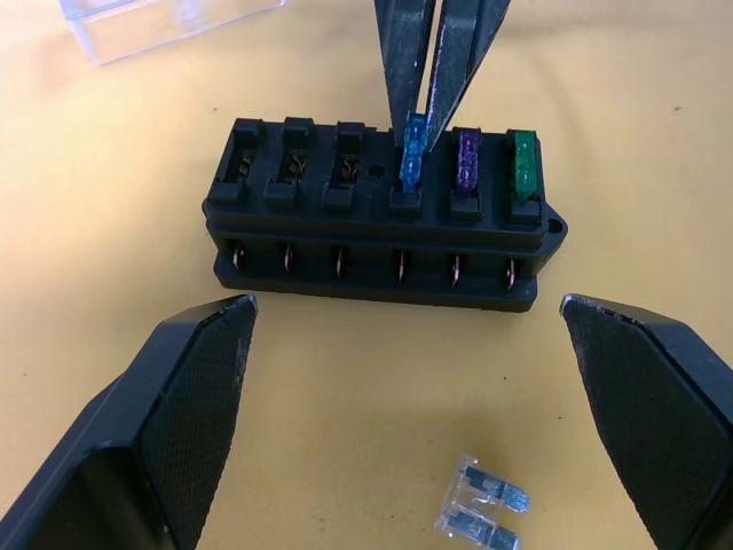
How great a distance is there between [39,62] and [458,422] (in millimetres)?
237

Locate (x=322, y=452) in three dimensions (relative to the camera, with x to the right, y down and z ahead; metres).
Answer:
(-0.011, 0.045, 0.115)

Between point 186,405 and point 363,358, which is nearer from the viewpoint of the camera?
point 186,405

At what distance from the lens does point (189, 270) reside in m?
0.148

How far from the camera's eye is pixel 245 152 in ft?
0.438

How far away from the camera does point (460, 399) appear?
0.121 meters

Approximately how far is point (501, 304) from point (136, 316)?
10.9 centimetres

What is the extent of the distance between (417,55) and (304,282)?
0.068m

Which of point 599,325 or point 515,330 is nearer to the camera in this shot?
point 599,325

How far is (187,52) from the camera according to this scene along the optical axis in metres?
0.205

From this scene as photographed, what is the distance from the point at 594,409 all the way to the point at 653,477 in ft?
0.066

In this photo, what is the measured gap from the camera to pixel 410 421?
11.9 centimetres

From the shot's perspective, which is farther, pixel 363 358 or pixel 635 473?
pixel 363 358

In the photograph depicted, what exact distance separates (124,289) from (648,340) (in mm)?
142

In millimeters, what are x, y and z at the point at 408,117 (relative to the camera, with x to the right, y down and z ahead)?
(10, -40, 116)

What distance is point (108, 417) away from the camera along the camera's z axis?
0.058 meters

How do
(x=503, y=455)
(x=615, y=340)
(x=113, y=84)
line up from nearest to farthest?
(x=615, y=340), (x=503, y=455), (x=113, y=84)

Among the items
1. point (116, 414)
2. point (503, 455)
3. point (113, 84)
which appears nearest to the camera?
point (116, 414)

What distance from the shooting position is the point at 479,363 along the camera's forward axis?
0.128 meters

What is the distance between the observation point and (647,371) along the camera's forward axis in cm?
7.2

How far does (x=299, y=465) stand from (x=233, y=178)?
0.261 feet

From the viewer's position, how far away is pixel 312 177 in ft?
0.417

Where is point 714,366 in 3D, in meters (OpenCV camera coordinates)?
(0.050, 0.013, 0.065)
